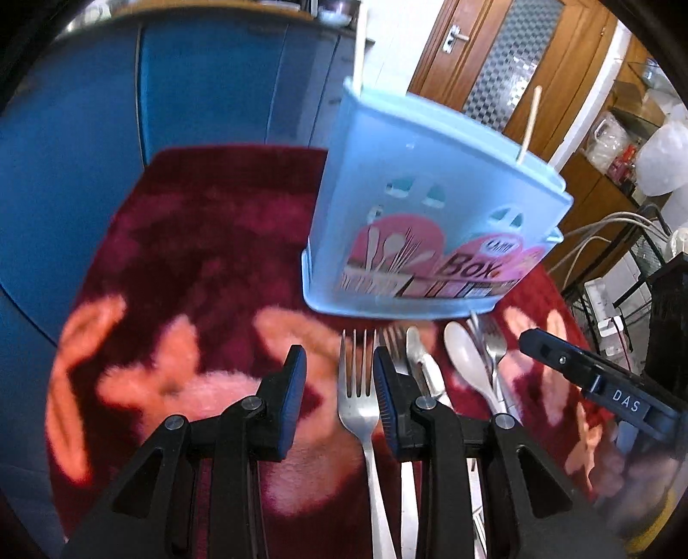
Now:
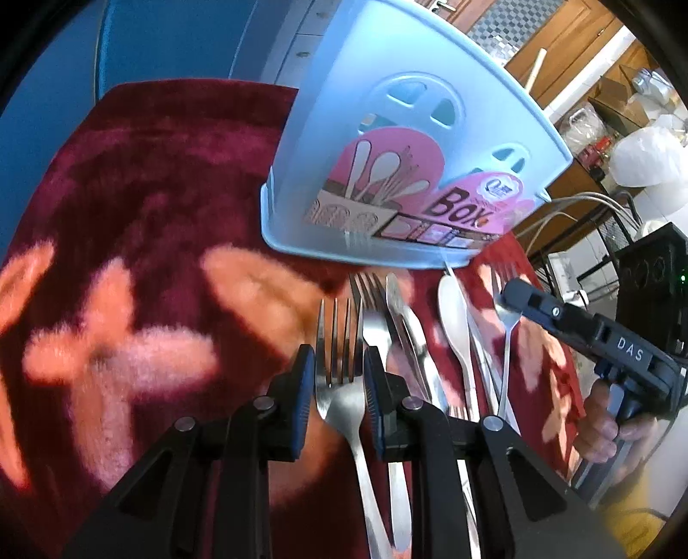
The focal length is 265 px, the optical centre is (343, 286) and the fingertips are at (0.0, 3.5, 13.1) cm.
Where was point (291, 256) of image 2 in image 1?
[328, 316]
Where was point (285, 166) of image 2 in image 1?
[316, 247]
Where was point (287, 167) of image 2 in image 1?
[318, 248]
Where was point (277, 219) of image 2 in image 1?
[315, 285]
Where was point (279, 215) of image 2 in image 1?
[316, 282]
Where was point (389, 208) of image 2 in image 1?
[405, 274]
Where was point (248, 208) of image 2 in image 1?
[291, 274]
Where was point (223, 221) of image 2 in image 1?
[271, 285]
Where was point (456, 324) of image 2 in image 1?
[475, 367]
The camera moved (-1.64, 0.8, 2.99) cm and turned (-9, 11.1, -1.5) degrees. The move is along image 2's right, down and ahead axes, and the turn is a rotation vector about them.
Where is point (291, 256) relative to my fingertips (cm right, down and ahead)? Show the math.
Match in image 1: (328, 316)
Lens distortion: small
Corrected for the turn = (328, 316) rotated by (9, -11.1, 1.5) degrees = (275, 273)
Disparity in y = 273 − 256 = 17 px
Pixels from centre = 273 − 286 = -13 px
Depth = (focal length × move down − pixels from centre × move ahead) ÷ disparity = (265 × 0.8 − (-13) × 2.99) ÷ 17 = (212 − (-38.87)) ÷ 17 = 250.87 ÷ 17 = 14.8 cm
Right of the camera = (x − centre x) × depth ÷ focal length = (291 − 343) × 14.8 ÷ 265 = -2.9 cm
Down from the camera = (y − centre y) × depth ÷ focal length = (256 − 286) × 14.8 ÷ 265 = -1.7 cm
From the fingertips = (right, down, depth) − fingertips = (-2.9, -1.7, 14.8) − (0.0, 3.5, 13.1) = (-2.9, -5.2, 1.7) cm
Between the fingers? no
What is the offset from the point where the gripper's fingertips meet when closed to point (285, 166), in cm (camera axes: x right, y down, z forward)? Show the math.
Match in image 1: (316, 247)
Lens distortion: too large to triangulate
Depth ≈ 11.5 cm
Right of the camera ≈ -2.8 cm
Down from the camera ≈ -5.7 cm
From the fingertips = (right, down, depth) − fingertips = (-2.8, -5.7, 11.5) − (0.0, 3.5, 13.1) = (-2.8, -9.2, -1.6) cm
Between the fingers? no
